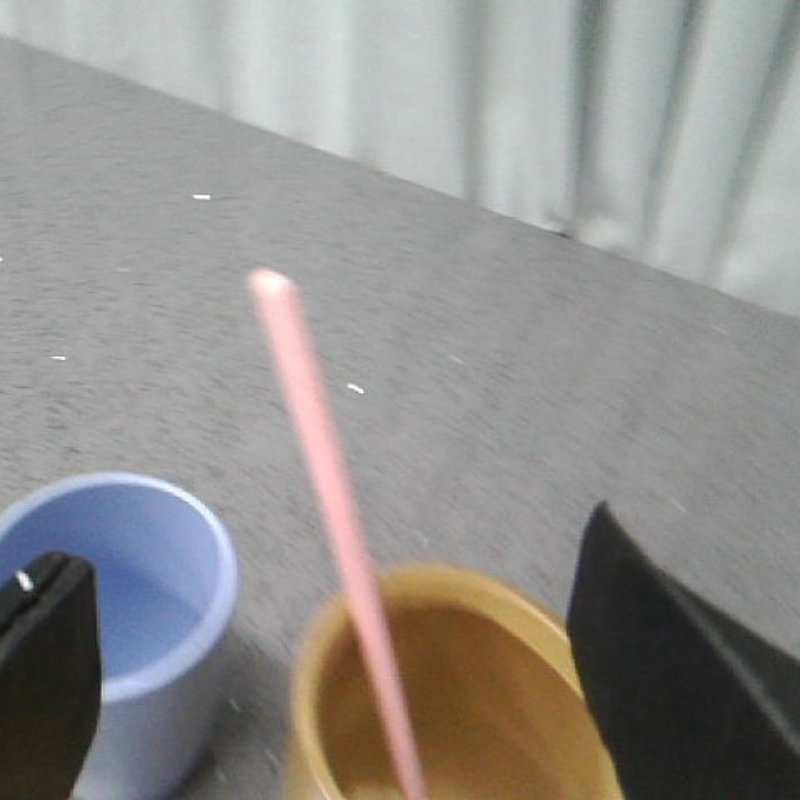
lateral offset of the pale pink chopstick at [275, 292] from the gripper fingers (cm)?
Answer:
left: 1.3 cm
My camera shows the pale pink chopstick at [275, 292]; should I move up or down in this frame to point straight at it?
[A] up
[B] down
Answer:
A
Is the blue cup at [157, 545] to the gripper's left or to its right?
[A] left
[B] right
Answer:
A
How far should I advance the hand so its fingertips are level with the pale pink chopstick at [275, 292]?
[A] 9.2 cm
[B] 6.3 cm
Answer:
A
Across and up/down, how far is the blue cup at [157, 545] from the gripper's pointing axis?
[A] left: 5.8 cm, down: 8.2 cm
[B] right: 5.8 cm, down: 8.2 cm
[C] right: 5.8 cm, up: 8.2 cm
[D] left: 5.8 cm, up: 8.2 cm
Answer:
A
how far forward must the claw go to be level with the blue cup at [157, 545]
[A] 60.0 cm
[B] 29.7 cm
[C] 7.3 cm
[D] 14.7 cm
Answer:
D
